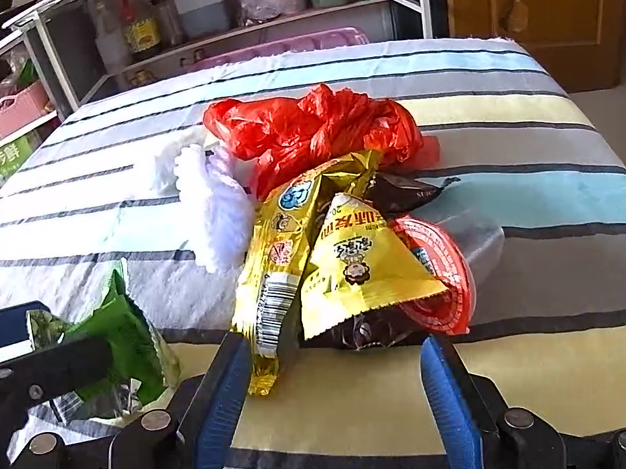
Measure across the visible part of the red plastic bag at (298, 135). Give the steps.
True span ~ 9.6 cm
Edge pixels: (232, 153), (404, 107)
Apparent span = sqrt((404 - 232)**2 + (153 - 107)**2) = 178 px
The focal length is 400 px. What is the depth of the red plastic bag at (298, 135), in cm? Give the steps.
Distance = focal length * true span / apparent span = 400 * 9.6 / 178 = 21.6 cm
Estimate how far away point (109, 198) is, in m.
0.269
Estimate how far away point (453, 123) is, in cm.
25.7
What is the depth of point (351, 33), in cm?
105.0
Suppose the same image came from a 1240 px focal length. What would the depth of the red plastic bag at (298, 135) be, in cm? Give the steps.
Distance = focal length * true span / apparent span = 1240 * 9.6 / 178 = 66.9 cm
